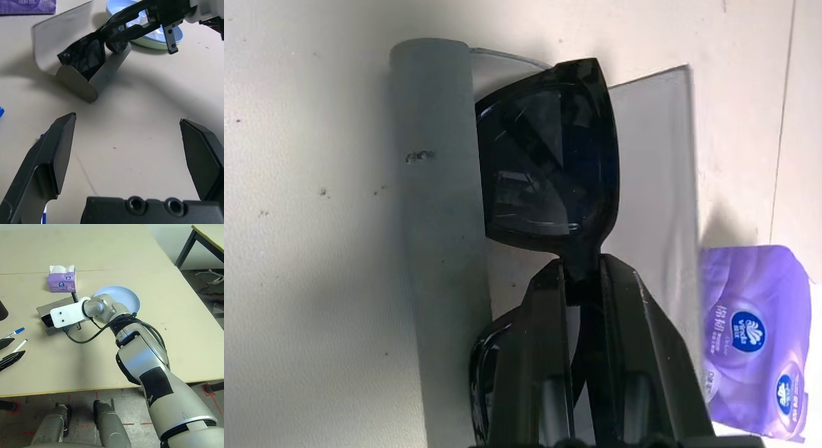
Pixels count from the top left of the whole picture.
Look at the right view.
the black sunglasses @ (544, 173) est. width: 4.4 centimeters
the black sunglasses @ (544, 173) depth from viewpoint: 12.9 centimeters
